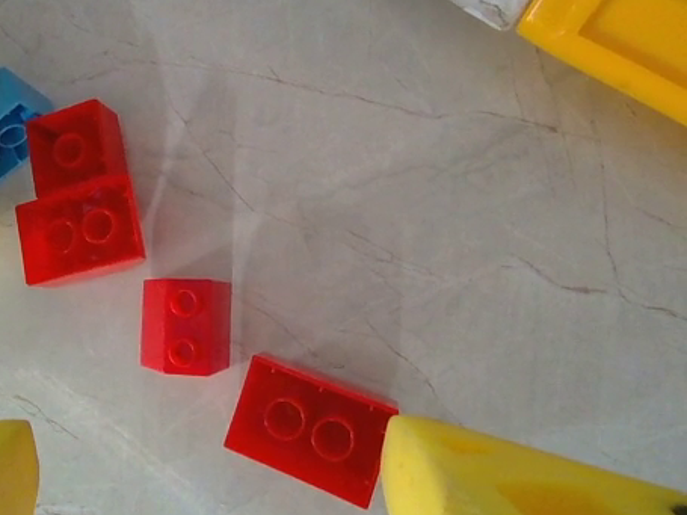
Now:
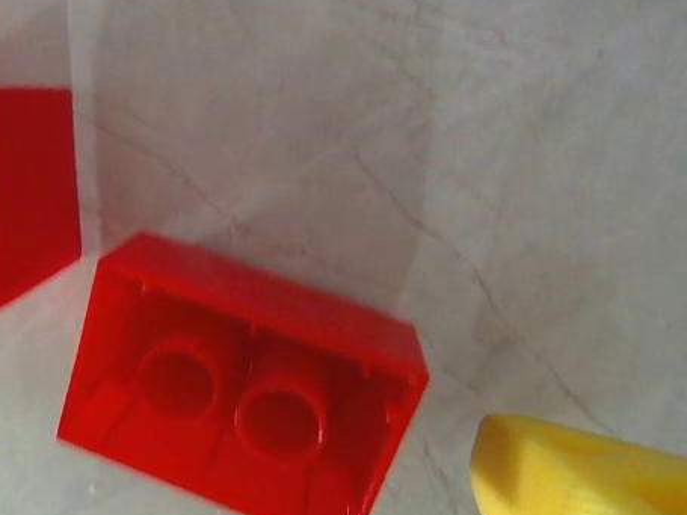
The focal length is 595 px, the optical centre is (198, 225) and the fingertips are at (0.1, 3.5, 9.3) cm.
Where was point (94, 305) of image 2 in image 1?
[249, 377]
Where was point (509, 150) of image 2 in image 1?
[436, 320]
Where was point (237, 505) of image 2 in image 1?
[312, 481]
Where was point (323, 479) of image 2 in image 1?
[353, 468]
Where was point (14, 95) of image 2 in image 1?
[217, 284]
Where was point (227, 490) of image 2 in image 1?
[307, 473]
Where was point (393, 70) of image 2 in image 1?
[382, 282]
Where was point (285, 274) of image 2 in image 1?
[334, 375]
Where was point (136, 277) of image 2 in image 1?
[269, 364]
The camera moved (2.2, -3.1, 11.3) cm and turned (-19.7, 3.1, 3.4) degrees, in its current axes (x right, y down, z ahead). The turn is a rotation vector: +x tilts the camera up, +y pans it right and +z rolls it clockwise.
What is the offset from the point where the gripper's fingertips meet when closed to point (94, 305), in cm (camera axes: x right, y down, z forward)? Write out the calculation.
Match in image 1: (249, 377)
Lens distortion: small
Corrected for the turn = (249, 377) rotated by (19.7, -3.1, -3.4) degrees = (218, 167)
Shift in y = 167 - 305 = -138 px
Pixels from centre = 167 - 225 = -58 px
Depth = (focal length × move down - pixels from centre × move ahead) / shift = (595 × (-3.1) - (-58) × 11.3) / (-138) = (-1844.5 - (-655.4)) / (-138) = -1189.1 / (-138) = 8.6 cm
Right of the camera = (x - centre x) × depth / focal length = (94 - 198) × 8.6 / 595 = -1.5 cm
Down from the camera = (y - centre y) × depth / focal length = (305 - 225) × 8.6 / 595 = 1.2 cm
Offset = (right, down, depth) - fingertips = (-1.5, 1.2, 8.6) - (0.1, 3.5, 9.3) = (-1.6, -2.3, -0.7) cm
Is that point where the fingertips would close? no
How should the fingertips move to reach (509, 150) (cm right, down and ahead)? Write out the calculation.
Match in image 1: (436, 320)
Lens distortion: small
Corrected for the turn = (436, 320) rotated by (19.7, -3.1, -3.4) degrees = (400, 100)
Shift in x = 400 - 509 = -109 px
Pixels from centre = 400 - 198 = 202 px
Depth = (focal length × move right - pixels from centre × move ahead) / shift = (595 × 2.2 - 202 × 11.3) / (-109) = (1309 - 2282.6) / (-109) = -973.6 / (-109) = 8.9 cm
Right of the camera = (x - centre x) × depth / focal length = (509 - 198) × 8.9 / 595 = 4.7 cm
Down from the camera = (y - centre y) × depth / focal length = (150 - 225) × 8.9 / 595 = -1.1 cm
Offset = (right, down, depth) - fingertips = (4.7, -1.1, 8.9) - (0.1, 3.5, 9.3) = (4.6, -4.6, -0.4) cm
Is that point where the fingertips would close? no
